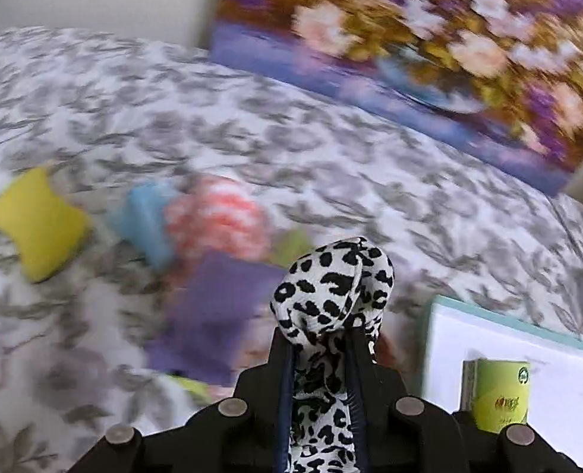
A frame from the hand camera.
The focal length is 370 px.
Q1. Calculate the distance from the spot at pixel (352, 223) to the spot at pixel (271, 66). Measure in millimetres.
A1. It comes to 267 mm.

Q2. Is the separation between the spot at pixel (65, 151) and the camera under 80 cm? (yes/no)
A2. yes

